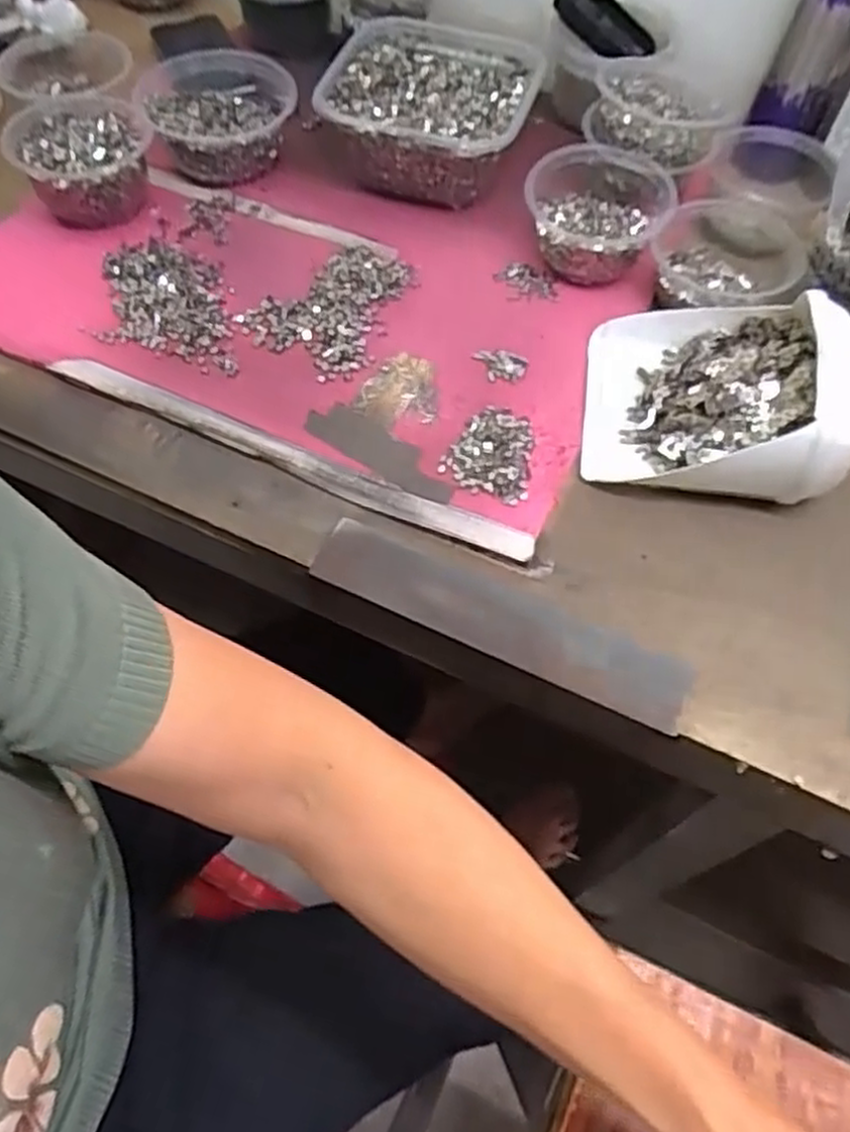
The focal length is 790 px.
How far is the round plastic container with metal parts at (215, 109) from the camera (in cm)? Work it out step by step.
Endpoints: (133, 99), (298, 99)
Real size: about 14.6 cm
Apparent size = 298 - 133 = 165 px
Distance = focal length * real size / apparent size = 790 * 14.6 / 165 = 69.9 cm
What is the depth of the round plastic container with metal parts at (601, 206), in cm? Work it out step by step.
Endpoints: (525, 201), (677, 201)
Real size: about 12.5 cm
Apparent size = 677 - 525 = 152 px
Distance = focal length * real size / apparent size = 790 * 12.5 / 152 = 65.0 cm
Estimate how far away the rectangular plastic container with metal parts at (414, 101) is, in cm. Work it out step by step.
Endpoints: (318, 81), (520, 132)
Real size: about 18.5 cm
Apparent size = sqrt((520 - 318)^2 + (132 - 81)^2) = 208 px
Distance = focal length * real size / apparent size = 790 * 18.5 / 208 = 70.3 cm
